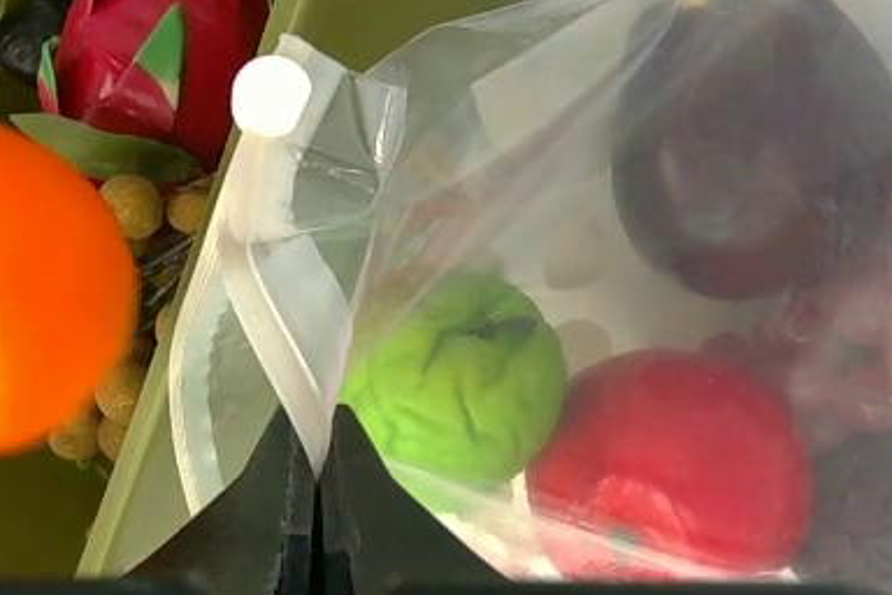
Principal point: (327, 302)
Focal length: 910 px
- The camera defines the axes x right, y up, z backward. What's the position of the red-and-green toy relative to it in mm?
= -59, 103, -332
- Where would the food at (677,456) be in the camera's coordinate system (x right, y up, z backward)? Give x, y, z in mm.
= 95, -42, -247
